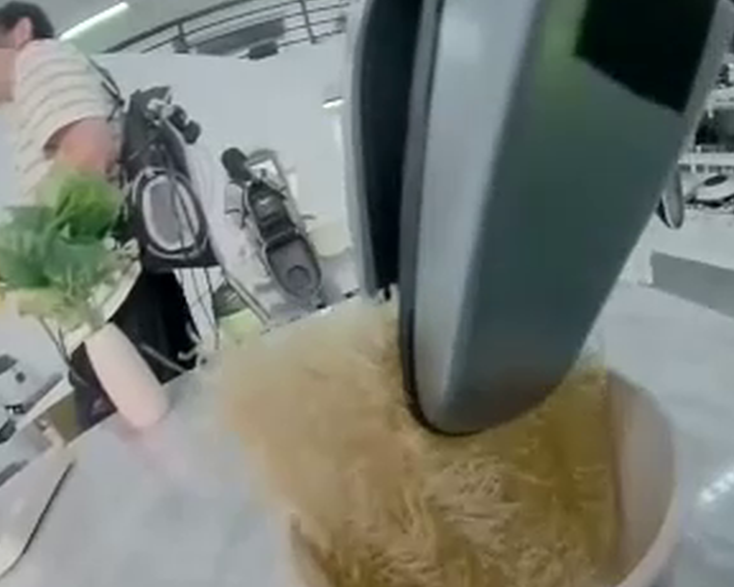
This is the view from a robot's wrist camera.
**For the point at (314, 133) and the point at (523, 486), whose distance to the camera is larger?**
point at (314, 133)

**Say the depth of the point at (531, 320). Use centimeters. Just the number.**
6.2

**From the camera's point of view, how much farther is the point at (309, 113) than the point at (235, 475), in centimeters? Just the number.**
332.0

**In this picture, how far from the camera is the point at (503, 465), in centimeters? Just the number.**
6.7

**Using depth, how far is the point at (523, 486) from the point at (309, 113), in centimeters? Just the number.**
391.7

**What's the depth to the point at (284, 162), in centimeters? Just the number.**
355.6

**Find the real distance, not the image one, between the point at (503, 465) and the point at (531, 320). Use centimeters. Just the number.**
3.0

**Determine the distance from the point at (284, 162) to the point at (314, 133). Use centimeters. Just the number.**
35.3

